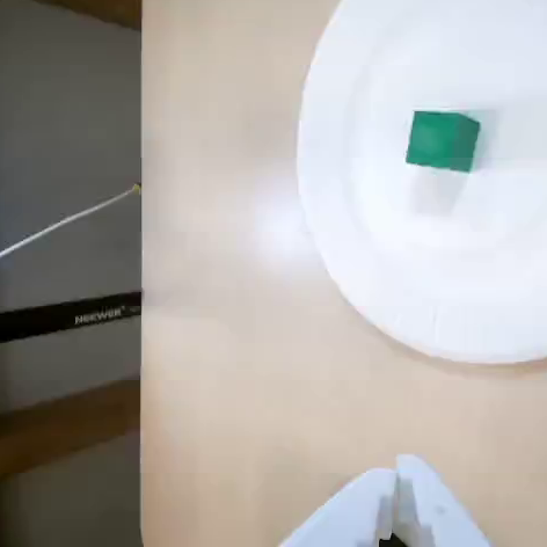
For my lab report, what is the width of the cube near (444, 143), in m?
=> 0.029 m
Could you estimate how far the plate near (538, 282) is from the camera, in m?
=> 0.165 m
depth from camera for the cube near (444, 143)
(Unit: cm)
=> 17.0 cm
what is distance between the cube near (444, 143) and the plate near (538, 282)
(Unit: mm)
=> 69 mm
